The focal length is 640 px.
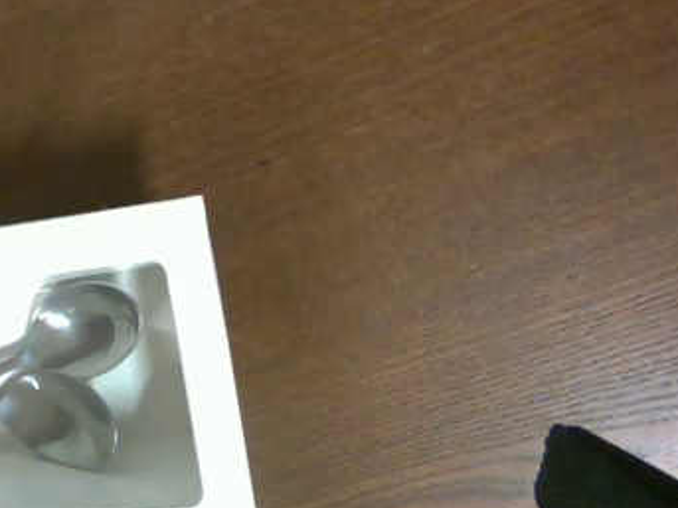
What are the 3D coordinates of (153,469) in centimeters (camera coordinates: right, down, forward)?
(-7.6, 8.8, 25.6)

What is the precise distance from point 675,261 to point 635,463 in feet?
0.730

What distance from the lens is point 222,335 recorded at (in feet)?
0.748

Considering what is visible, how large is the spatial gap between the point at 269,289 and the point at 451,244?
0.259 ft

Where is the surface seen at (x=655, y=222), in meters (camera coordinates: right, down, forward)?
(0.125, -0.013, 0.283)

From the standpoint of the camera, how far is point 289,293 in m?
0.280

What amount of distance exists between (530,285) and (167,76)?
7.00 inches

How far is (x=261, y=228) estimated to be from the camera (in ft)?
0.909

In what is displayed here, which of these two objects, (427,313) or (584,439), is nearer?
(584,439)

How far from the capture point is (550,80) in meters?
0.276

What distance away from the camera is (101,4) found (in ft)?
0.868

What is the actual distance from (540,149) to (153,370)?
18.7 centimetres

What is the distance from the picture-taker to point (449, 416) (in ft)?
0.945

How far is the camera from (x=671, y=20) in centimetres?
27.5

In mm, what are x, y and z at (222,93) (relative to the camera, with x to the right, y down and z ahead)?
(-51, -69, 271)

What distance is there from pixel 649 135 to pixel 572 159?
31mm

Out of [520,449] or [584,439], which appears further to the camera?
[520,449]

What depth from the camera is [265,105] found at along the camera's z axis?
27.2cm

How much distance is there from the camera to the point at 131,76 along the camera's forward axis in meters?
0.268

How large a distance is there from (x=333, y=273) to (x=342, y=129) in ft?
0.202

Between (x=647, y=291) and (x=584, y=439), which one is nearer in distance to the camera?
(x=584, y=439)
